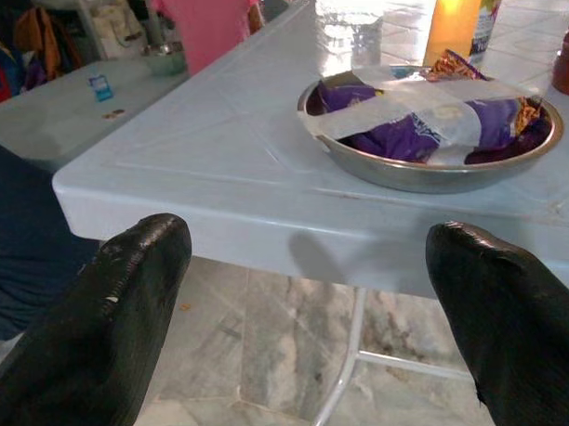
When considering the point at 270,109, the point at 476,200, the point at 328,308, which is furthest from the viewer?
the point at 328,308

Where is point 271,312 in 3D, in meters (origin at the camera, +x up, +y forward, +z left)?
(-0.267, 1.015, 0.034)

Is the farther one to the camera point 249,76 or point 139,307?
point 249,76

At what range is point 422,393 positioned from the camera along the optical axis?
2.708ft

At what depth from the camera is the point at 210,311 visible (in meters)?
1.03

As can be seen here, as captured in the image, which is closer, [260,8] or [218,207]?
[218,207]

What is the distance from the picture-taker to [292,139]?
28.8 centimetres

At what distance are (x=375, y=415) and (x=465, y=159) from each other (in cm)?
73.1

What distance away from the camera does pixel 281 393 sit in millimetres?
844

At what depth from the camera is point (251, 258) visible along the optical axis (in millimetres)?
223

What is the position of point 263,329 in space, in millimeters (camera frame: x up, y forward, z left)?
(-302, 973, 54)

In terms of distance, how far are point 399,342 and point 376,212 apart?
79.7cm

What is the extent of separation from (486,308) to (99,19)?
5.098ft

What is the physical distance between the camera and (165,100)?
0.38 meters

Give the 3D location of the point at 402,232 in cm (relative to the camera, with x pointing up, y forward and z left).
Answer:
(-1.0, 19.8, -6.2)

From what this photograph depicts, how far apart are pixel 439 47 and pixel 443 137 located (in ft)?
0.56

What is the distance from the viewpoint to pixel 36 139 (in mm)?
886

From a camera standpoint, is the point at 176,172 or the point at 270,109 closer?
the point at 176,172

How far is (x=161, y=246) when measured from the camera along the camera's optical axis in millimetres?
82

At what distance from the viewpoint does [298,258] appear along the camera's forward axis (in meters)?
0.21

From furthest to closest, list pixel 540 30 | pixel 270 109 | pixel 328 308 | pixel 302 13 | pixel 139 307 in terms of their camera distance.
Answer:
pixel 328 308, pixel 302 13, pixel 540 30, pixel 270 109, pixel 139 307

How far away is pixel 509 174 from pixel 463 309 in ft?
0.54

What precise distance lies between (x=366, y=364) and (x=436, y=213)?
0.76 meters
